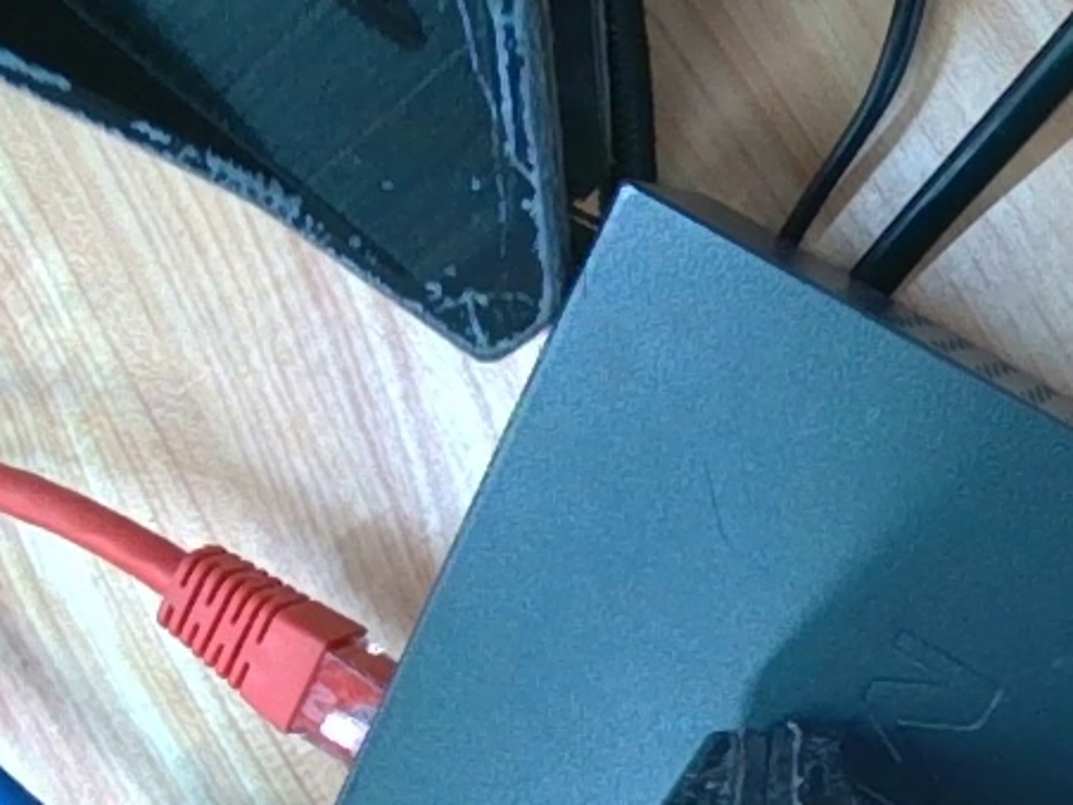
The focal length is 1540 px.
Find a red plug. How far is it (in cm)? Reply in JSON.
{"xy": [264, 632], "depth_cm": 17.7}
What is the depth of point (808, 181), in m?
0.172
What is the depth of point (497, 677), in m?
0.158
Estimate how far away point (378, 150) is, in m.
0.135
